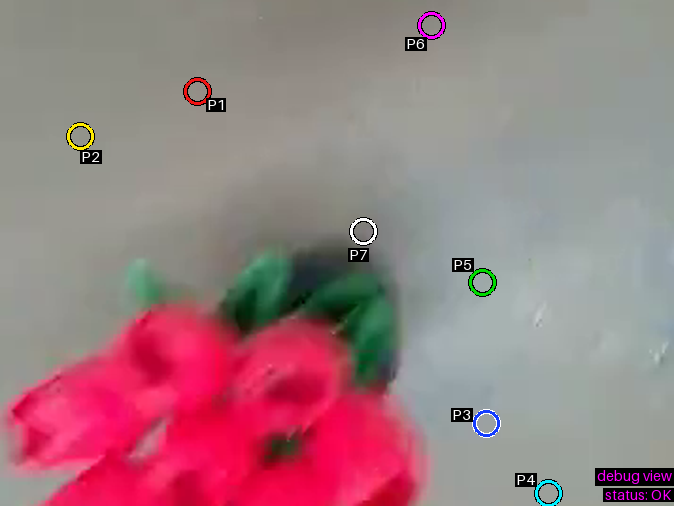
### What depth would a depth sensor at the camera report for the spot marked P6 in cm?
53.3 cm

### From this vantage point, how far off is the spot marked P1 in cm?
55.4 cm

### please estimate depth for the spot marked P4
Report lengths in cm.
54.1 cm

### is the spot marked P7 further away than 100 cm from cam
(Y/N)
N

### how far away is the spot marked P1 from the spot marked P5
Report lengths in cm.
25.8 cm

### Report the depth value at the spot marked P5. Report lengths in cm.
53.8 cm

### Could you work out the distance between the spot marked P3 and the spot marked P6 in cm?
29.8 cm

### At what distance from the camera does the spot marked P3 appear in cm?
54.3 cm

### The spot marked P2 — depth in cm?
56.5 cm

